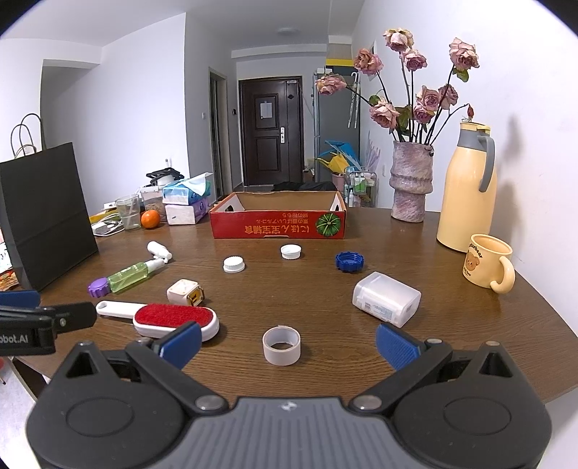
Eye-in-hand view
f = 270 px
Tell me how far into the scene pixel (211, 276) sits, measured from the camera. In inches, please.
That's 19.7 inches.
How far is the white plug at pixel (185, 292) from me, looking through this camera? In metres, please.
0.392 metres from the camera.
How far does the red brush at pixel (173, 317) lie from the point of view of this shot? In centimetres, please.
About 34.0 centimetres from the camera.
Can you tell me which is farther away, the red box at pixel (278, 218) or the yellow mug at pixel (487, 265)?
I think the red box.
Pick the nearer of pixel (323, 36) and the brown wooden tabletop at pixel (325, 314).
Looks like the brown wooden tabletop at pixel (325, 314).
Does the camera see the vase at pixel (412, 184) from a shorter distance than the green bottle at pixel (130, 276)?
nope
